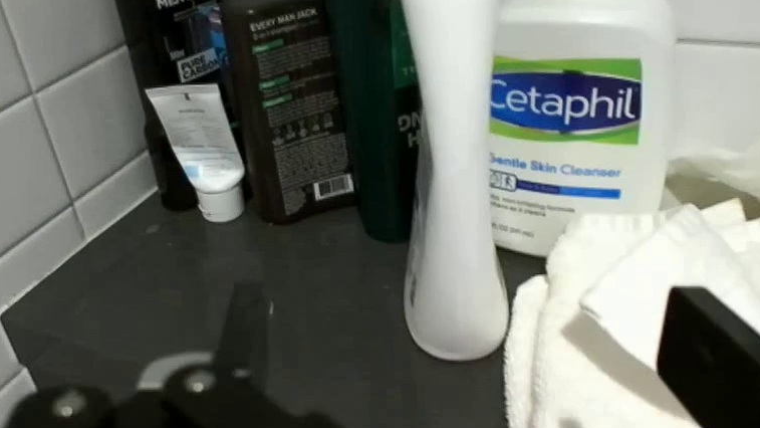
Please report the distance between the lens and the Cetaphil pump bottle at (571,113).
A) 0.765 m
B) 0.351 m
B

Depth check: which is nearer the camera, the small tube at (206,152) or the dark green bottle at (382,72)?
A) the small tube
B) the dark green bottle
B

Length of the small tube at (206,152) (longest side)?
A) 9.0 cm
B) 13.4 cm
A

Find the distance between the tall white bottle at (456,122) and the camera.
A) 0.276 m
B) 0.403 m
A

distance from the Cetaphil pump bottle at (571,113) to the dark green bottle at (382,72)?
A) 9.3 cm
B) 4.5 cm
A

